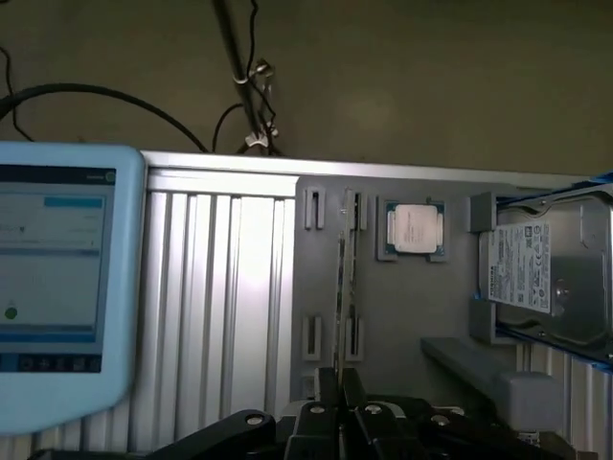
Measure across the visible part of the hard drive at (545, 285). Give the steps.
Physical size ≈ 10.1 cm
Edges: (545, 195), (545, 342)
Size in pixels = 342 - 195 = 147 px
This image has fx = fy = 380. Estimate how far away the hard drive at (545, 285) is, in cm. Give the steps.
Distance from the camera = focal length * physical size / size in pixels = 380 * 10.1 / 147 = 26.1 cm
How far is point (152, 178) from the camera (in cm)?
33.9
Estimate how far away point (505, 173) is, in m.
0.36
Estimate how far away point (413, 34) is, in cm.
126.6
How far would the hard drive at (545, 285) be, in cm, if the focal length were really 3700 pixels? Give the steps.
Distance from the camera = focal length * physical size / size in pixels = 3700 * 10.1 / 147 = 254.2 cm
